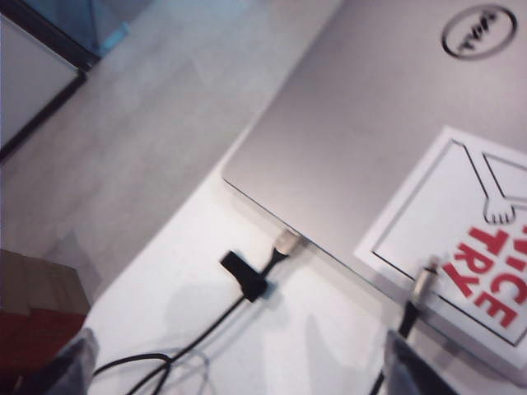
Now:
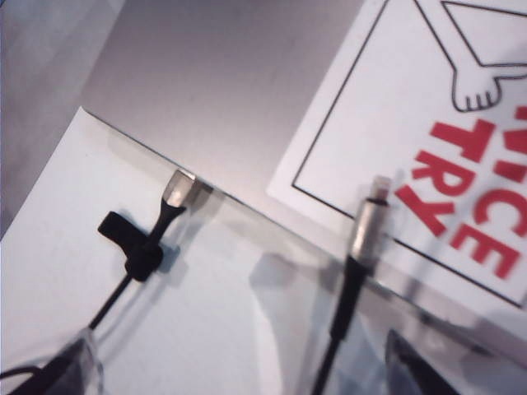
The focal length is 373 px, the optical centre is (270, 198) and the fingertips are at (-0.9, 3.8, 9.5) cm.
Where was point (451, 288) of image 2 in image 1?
[472, 330]
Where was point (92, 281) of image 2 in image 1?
[208, 299]
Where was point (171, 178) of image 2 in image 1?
[280, 233]
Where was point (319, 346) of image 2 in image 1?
[376, 363]
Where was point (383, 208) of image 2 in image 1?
[434, 275]
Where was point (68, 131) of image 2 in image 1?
[200, 187]
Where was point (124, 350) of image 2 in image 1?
[228, 351]
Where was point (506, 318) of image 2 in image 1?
[505, 352]
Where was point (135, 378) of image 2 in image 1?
[234, 372]
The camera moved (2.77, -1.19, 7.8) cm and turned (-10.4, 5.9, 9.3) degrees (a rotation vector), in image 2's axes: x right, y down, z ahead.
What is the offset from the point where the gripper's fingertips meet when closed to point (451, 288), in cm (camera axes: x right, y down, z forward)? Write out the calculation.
In image 1: (472, 330)
Lens distortion: small
Corrected for the turn = (472, 330) rotated by (10.4, -5.9, -9.3) degrees = (430, 225)
Shift in y = 225 - 288 = -63 px
Pixels from centre = 225 - 198 = 27 px
Depth = (focal length × move down - pixels from centre × move ahead) / shift = (373 × (-1.19) - 27 × 7.8) / (-63) = (-443.87 - 210.6) / (-63) = -654.47 / (-63) = 10.4 cm
Right of the camera = (x - centre x) × depth / focal length = (451 - 270) × 10.4 / 373 = 5.0 cm
Down from the camera = (y - centre y) × depth / focal length = (288 - 198) × 10.4 / 373 = 2.5 cm
From the fingertips = (right, down, depth) - fingertips = (5.0, 2.5, 10.4) - (-0.9, 3.8, 9.5) = (5.9, -1.3, 0.9) cm
Would the fingertips close on that exact spot? no
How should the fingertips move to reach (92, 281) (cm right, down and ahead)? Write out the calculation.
In image 1: (208, 299)
Lens distortion: small
Corrected for the turn = (208, 299) rotated by (10.4, -5.9, -9.3) degrees = (182, 242)
Shift in x = 182 - 92 = 90 px
Pixels from centre = 182 - 270 = -88 px
Depth = (focal length × move right - pixels from centre × move ahead) / shift = (373 × 2.77 - (-88) × 7.8) / 90 = (1033.21 - (-686.4)) / 90 = 1719.61 / 90 = 19.1 cm
Right of the camera = (x - centre x) × depth / focal length = (92 - 270) × 19.1 / 373 = -9.1 cm
Down from the camera = (y - centre y) × depth / focal length = (281 - 198) × 19.1 / 373 = 4.3 cm
From the fingertips = (right, down, depth) - fingertips = (-9.1, 4.3, 19.1) - (-0.9, 3.8, 9.5) = (-8.2, 0.5, 9.6) cm
Would the fingertips close on that exact spot? no
